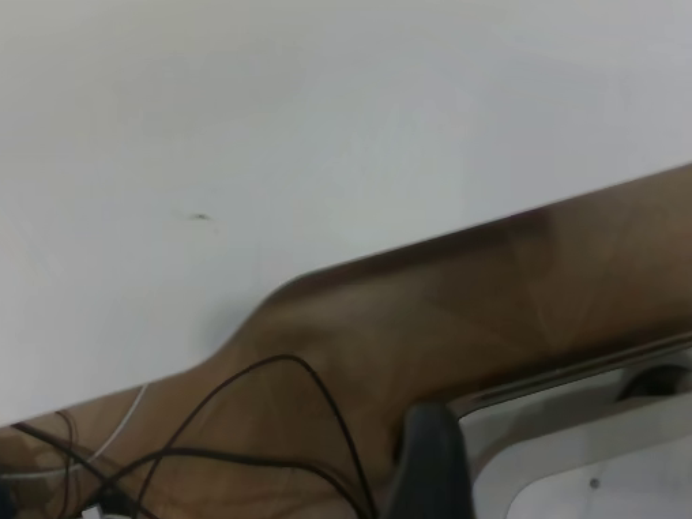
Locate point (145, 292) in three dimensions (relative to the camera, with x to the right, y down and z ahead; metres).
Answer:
(-0.077, 0.013, 0.321)

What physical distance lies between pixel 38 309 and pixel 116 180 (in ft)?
0.188

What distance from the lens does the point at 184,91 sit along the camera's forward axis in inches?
13.08

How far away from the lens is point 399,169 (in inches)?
13.32

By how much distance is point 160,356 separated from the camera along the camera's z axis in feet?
1.047

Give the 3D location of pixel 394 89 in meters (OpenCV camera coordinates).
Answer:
(0.020, -0.070, 0.342)

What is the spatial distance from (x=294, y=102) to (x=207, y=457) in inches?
6.86

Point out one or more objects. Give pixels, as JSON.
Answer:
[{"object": "pale grey base plate", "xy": [609, 484]}]

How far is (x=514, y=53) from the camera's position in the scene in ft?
1.146

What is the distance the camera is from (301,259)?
0.330m

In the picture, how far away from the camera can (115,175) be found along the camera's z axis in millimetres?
326

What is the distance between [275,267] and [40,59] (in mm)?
121

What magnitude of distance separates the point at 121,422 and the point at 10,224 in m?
0.115

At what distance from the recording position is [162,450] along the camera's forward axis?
15.45 inches

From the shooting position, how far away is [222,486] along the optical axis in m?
0.398
